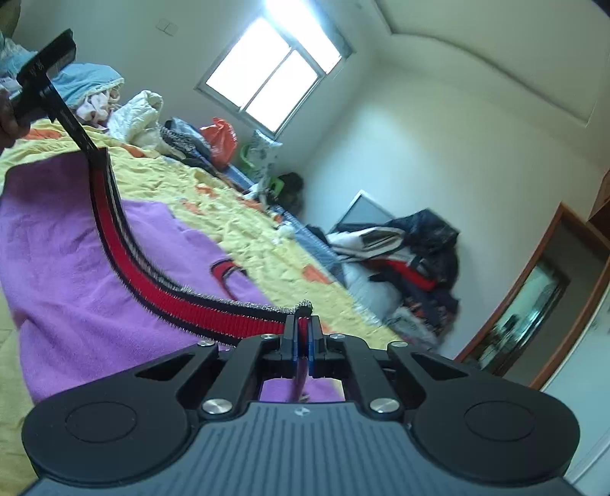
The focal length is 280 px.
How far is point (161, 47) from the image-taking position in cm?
158.6

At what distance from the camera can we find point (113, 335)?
211mm

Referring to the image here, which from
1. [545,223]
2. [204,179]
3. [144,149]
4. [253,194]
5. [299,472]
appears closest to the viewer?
[299,472]

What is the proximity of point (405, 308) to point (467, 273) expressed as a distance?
2.381 feet

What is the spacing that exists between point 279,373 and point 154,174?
72.3 cm

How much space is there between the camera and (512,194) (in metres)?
2.026

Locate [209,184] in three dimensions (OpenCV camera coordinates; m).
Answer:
(-0.323, -0.245, 0.932)

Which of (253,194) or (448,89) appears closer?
(253,194)

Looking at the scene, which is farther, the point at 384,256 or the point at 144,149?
the point at 384,256

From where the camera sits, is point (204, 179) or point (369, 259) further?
point (369, 259)

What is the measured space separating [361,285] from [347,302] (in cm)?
135.4

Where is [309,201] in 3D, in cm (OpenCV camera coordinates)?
(6.5, -62.1, 323.4)

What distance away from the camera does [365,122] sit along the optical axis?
2969 millimetres

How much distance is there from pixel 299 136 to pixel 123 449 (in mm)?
3334

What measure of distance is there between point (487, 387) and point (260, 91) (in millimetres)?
2933

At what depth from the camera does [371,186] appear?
9.289 feet

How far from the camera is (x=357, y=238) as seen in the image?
2.020 metres

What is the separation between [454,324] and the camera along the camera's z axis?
7.161 ft

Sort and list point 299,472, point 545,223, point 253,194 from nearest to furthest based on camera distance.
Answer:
point 299,472 < point 253,194 < point 545,223

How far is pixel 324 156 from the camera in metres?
3.206

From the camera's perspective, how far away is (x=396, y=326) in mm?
2006

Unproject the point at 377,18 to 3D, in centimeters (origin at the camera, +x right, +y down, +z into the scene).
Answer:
(80.2, -256.8, 221.9)

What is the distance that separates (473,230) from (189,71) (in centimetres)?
280.4
